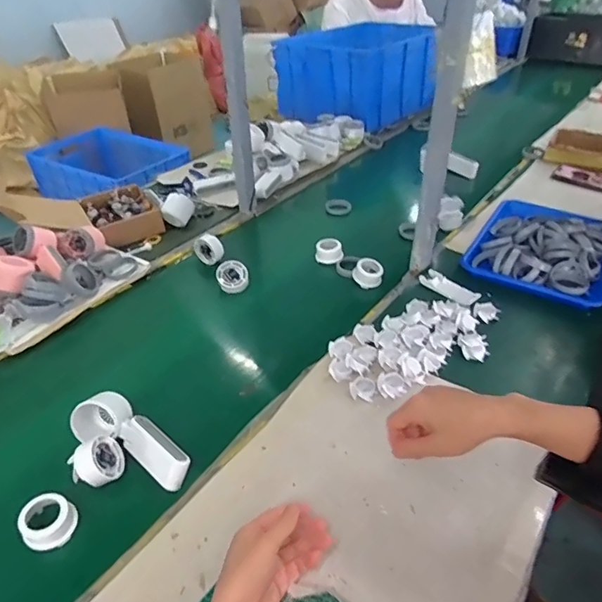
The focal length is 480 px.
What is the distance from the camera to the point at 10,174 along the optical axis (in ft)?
7.889

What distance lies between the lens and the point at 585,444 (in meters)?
0.399

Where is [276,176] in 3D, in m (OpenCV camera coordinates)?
(-0.058, -0.293, 1.160)

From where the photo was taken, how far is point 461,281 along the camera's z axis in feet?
2.781

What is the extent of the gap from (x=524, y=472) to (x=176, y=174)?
1.064m

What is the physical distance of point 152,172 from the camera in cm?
215.7

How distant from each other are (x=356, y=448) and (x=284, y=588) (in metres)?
0.189

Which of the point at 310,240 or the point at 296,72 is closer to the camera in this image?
the point at 310,240

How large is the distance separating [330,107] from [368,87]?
0.420ft

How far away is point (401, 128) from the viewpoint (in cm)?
156.4

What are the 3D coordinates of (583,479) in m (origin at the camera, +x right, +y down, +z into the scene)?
(0.253, 0.161, 0.410)

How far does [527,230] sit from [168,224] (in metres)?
0.724

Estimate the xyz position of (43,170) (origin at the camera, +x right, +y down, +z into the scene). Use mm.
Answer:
(-1176, -591, 2281)

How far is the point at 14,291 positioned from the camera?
0.798 metres

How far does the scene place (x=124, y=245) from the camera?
0.974 metres

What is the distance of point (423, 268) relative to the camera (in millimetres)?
874

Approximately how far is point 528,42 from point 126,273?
6.980 feet

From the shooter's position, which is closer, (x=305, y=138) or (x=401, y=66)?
(x=305, y=138)

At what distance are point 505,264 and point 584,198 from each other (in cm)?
50.2

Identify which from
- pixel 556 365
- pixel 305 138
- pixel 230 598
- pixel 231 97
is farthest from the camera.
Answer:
pixel 305 138

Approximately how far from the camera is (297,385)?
666 millimetres

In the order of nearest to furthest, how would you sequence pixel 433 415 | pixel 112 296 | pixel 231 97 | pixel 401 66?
1. pixel 433 415
2. pixel 112 296
3. pixel 231 97
4. pixel 401 66

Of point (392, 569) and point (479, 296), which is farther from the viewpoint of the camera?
point (479, 296)
